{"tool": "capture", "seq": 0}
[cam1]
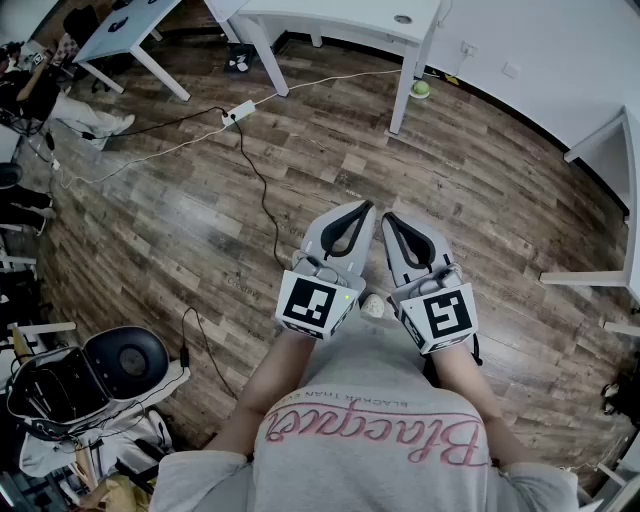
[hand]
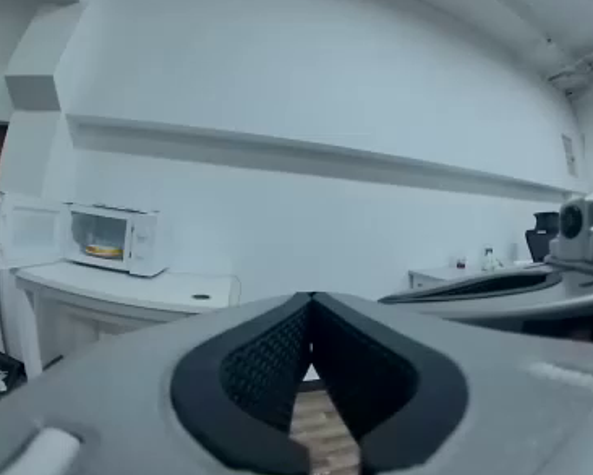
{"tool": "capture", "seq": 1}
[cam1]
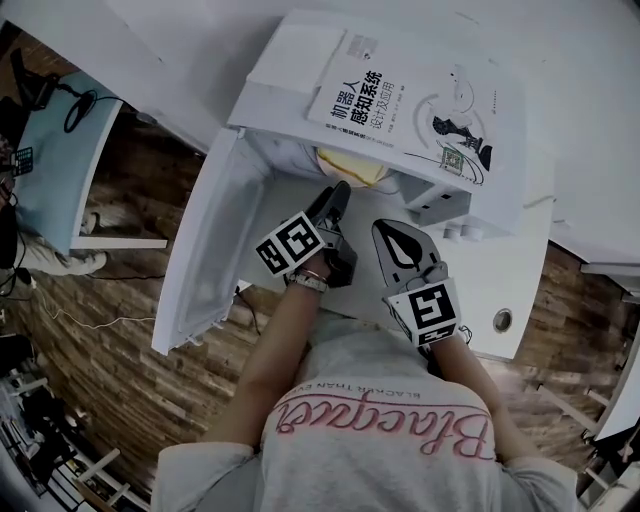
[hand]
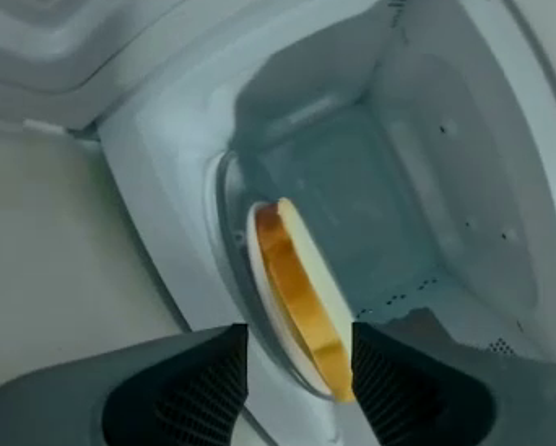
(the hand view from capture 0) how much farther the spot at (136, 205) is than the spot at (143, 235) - 33cm.
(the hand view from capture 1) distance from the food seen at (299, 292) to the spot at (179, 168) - 10cm.
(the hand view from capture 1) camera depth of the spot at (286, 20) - 10cm.
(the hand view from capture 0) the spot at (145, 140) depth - 123cm.
